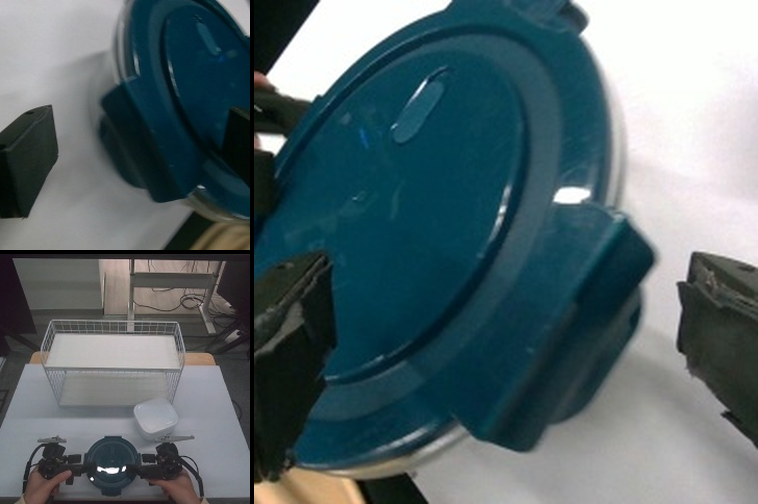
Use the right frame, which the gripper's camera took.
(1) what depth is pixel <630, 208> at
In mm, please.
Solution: 168 millimeters
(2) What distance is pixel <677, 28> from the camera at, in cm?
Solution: 18.9 centimeters
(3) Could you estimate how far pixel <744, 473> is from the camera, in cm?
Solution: 12.2 centimeters
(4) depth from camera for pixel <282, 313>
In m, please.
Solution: 0.070 meters
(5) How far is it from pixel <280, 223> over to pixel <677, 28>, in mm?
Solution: 172 millimeters
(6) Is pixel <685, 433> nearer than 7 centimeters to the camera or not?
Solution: no
